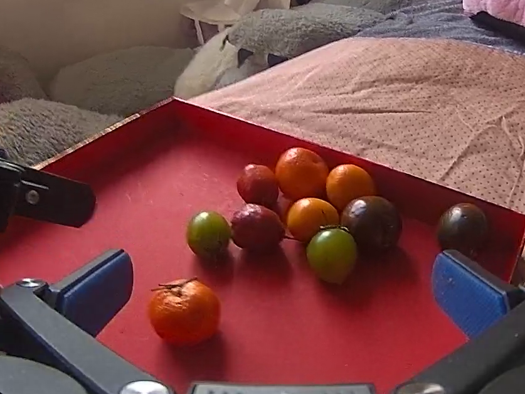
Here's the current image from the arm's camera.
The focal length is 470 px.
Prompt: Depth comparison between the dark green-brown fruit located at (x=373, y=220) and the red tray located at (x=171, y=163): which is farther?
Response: The red tray.

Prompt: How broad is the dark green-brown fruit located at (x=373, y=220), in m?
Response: 0.033m.

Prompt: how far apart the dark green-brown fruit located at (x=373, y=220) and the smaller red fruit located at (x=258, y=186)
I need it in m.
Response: 0.089m.

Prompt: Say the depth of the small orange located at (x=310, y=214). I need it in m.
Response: 0.299m.

